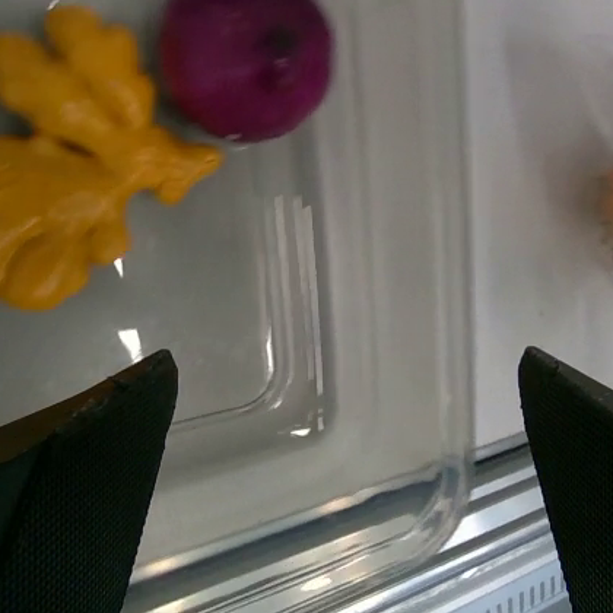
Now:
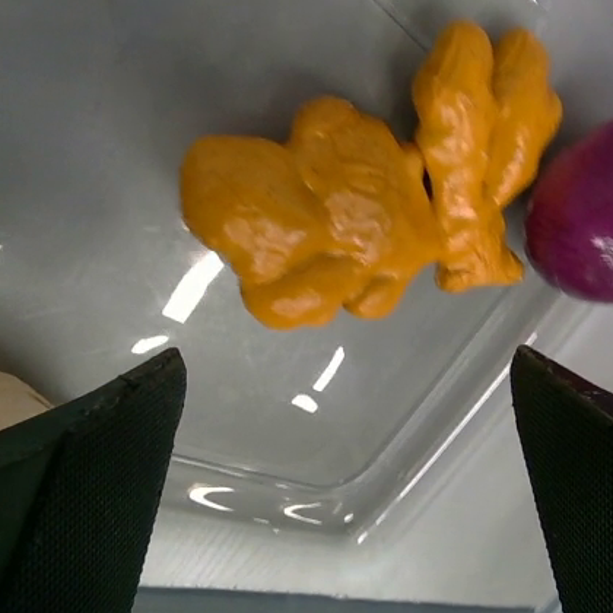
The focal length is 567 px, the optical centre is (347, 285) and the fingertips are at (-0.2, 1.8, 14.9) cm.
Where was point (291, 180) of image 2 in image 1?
out of view
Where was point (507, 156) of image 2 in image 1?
[108, 89]
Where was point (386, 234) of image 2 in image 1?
[57, 199]
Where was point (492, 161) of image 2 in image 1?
[101, 100]
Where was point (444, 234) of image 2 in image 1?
[117, 170]
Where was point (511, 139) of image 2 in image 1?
[98, 78]
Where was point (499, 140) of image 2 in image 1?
[94, 83]
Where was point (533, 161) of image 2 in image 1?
[134, 76]
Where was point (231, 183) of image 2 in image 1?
out of view
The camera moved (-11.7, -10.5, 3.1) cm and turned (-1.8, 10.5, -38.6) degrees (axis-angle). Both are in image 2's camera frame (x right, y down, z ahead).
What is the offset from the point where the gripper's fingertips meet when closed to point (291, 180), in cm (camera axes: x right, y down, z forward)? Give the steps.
Match in image 1: out of view, so can't triangulate
Depth ≈ 15.6 cm
Right of the camera = (x - centre x) × depth / focal length = (291 - 347) × 15.6 / 567 = -1.5 cm
Down from the camera = (y - centre y) × depth / focal length = (180 - 285) × 15.6 / 567 = -2.9 cm
Offset = (right, down, depth) - fingertips = (-1.5, -2.9, 15.6) - (-0.2, 1.8, 14.9) = (-1.3, -4.7, 0.7) cm
Between the fingers? no
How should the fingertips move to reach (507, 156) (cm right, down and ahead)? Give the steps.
Match in image 1: (108, 89)
Lens distortion: small
With the camera's turn undone = (108, 89) rotated by (1.8, -10.5, 38.6) degrees = (183, -97)
Disparity in x = 183 - 507 = -324 px
Pixels from centre = 183 - 347 = -164 px
Depth = (focal length × move right - pixels from centre × move ahead) / disparity = (567 × (-11.7) - (-164) × 3.1) / (-324) = (-6633.9 - (-508.4)) / (-324) = -6125.5 / (-324) = 18.9 cm
Right of the camera = (x - centre x) × depth / focal length = (507 - 347) × 18.9 / 567 = 5.3 cm
Down from the camera = (y - centre y) × depth / focal length = (156 - 285) × 18.9 / 567 = -4.3 cm
Offset = (right, down, depth) - fingertips = (5.3, -4.3, 18.9) - (-0.2, 1.8, 14.9) = (5.5, -6.1, 4.0) cm
Between the fingers? no
